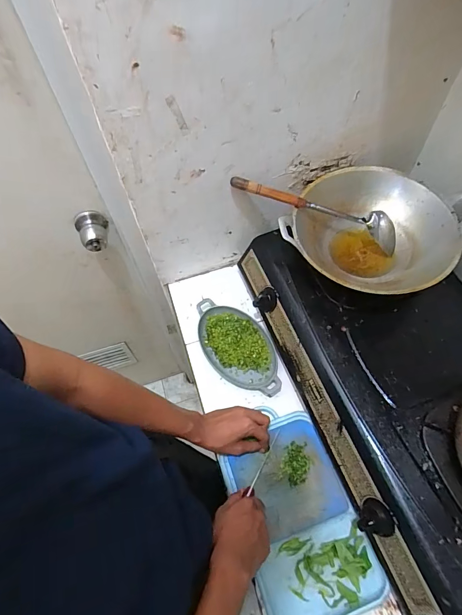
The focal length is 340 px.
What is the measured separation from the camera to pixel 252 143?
0.60 m

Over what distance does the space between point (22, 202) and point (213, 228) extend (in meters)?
0.37

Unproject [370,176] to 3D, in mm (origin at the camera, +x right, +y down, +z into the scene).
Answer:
(281, -264, 693)

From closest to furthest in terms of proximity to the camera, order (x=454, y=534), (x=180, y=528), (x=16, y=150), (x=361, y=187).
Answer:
(x=180, y=528)
(x=454, y=534)
(x=16, y=150)
(x=361, y=187)

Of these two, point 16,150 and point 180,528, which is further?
point 16,150

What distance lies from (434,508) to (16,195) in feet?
2.82

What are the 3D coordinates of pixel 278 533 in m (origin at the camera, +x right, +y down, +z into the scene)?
(0.078, 0.372, 0.566)

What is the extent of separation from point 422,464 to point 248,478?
278mm

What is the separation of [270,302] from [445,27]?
0.53m

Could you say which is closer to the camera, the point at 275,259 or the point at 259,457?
the point at 259,457

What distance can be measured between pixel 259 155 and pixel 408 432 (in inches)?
20.89

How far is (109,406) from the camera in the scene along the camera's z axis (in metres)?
0.42

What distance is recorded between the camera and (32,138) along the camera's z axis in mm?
553

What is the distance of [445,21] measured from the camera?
0.54 metres

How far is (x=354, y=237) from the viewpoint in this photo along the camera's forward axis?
71.5 centimetres

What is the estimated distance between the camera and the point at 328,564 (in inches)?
21.67

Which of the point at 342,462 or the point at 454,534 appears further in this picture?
the point at 342,462

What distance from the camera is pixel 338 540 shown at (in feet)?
1.85

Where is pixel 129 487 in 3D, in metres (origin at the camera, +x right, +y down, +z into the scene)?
(-0.104, 0.184, 0.353)

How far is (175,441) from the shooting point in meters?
0.63

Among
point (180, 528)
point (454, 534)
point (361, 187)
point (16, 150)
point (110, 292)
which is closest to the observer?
point (180, 528)

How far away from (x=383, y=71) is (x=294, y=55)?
0.582 feet

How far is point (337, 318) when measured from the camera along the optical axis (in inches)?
25.64
